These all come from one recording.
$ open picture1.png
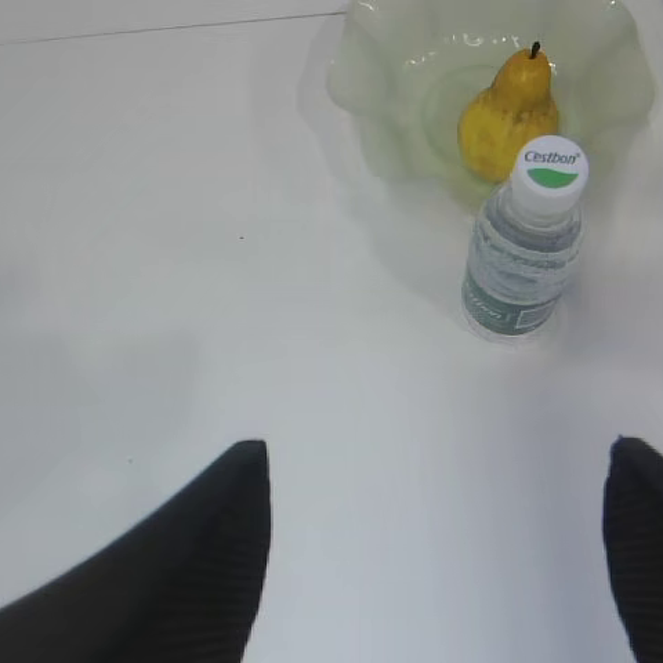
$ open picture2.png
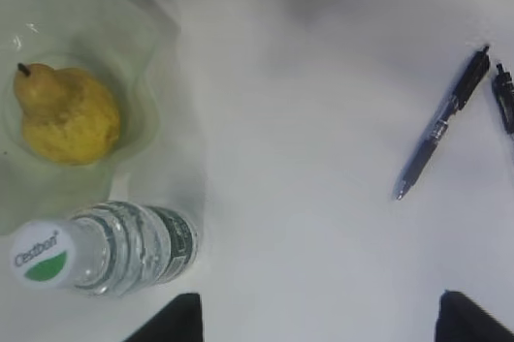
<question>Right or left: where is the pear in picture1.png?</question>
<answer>right</answer>
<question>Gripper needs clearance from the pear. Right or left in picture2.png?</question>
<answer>right</answer>
